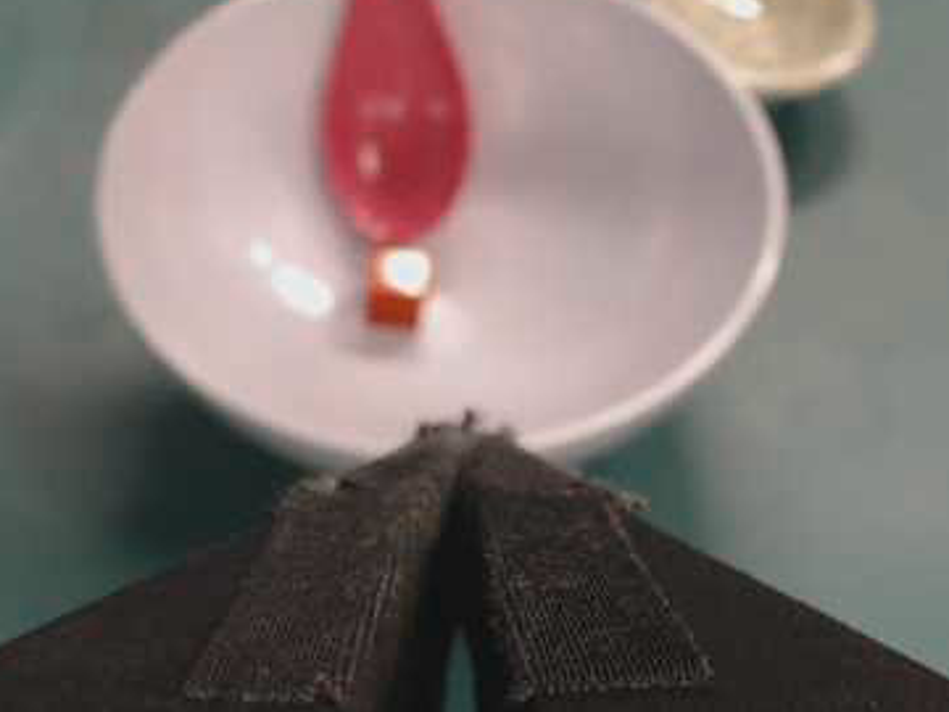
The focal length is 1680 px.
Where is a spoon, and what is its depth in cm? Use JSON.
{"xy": [396, 117], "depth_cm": 39.3}
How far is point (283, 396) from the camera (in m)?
0.355
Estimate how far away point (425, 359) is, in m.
0.386
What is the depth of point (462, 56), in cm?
40.4
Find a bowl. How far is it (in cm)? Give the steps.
Pixel: (615, 236)
Edge pixels: (98, 211), (786, 203)
Size in the image = √((786 - 98)² + (211 - 203)²) = 688 px
Real size ≈ 14.5 cm
Depth = focal length × real size / size in the image = 1680 × 14.5 / 688 = 35.4 cm
